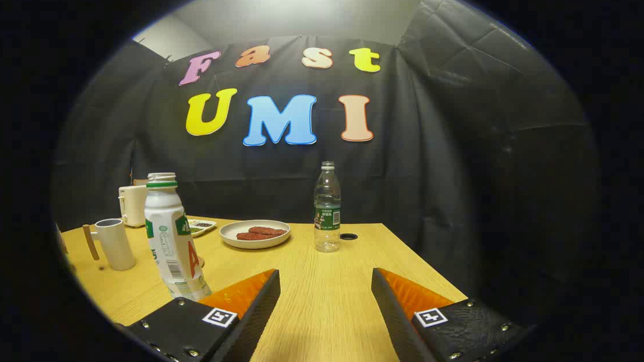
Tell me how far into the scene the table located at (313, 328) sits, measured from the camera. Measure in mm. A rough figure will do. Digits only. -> 150
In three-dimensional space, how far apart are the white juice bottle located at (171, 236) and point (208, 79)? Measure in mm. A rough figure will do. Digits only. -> 1354
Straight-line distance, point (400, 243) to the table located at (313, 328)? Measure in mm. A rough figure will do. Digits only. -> 363
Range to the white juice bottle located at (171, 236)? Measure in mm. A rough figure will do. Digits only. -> 141
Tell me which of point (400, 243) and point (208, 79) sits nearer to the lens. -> point (400, 243)
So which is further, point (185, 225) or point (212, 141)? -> point (212, 141)
